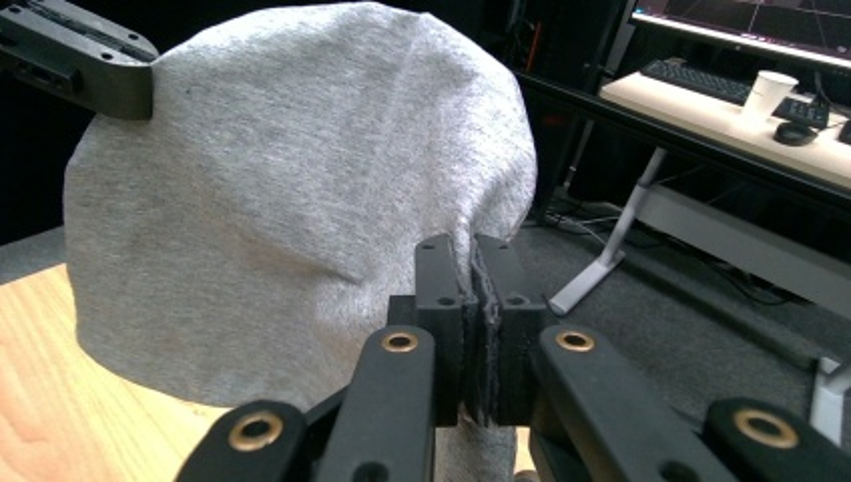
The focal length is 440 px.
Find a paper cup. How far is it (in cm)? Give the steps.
Position in the image: (767, 95)
Opposite edges: (753, 84), (778, 105)
Span in pixels = sqrt((778 - 753)^2 + (105 - 84)^2) = 33 px
Actual span: about 6.8 cm
Distance = focal length * actual span / span in pixels = 440 * 6.8 / 33 = 90.7 cm
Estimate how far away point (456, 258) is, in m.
0.100
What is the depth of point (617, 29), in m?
1.462
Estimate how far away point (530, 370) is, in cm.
7.4
